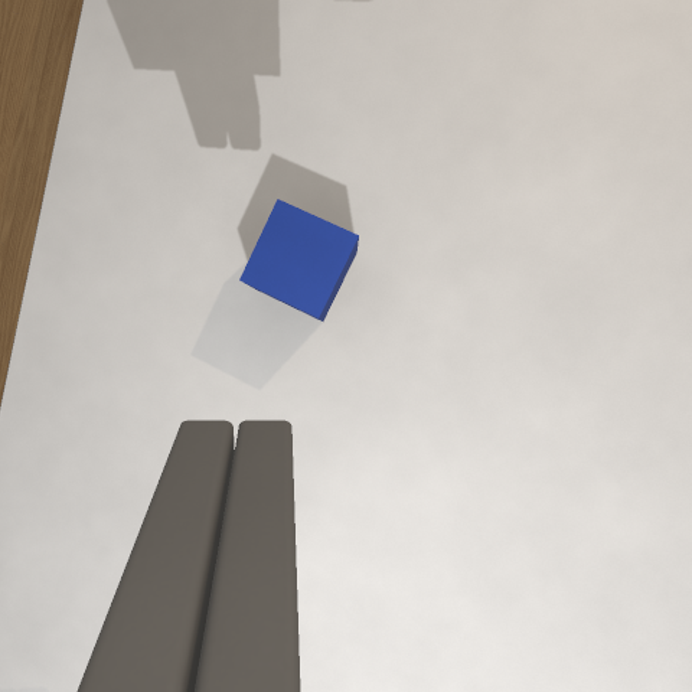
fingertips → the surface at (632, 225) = 23 cm.
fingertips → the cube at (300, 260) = 12 cm.
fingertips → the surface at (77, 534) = 21 cm.
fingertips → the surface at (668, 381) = 23 cm.
